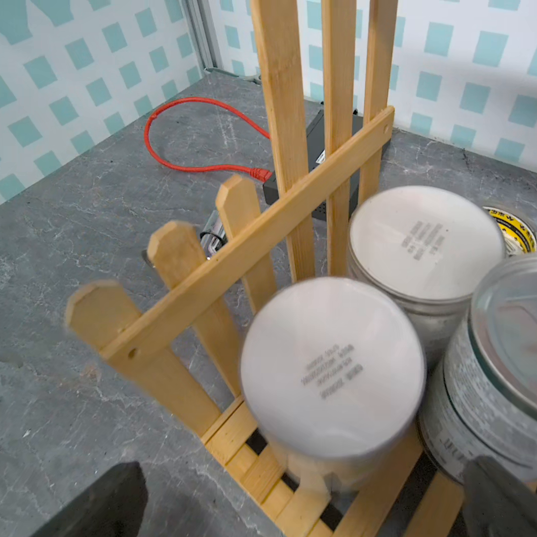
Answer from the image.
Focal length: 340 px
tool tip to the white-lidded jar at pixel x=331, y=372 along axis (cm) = 6
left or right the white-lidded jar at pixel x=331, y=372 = right
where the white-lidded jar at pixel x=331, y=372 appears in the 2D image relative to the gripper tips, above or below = above
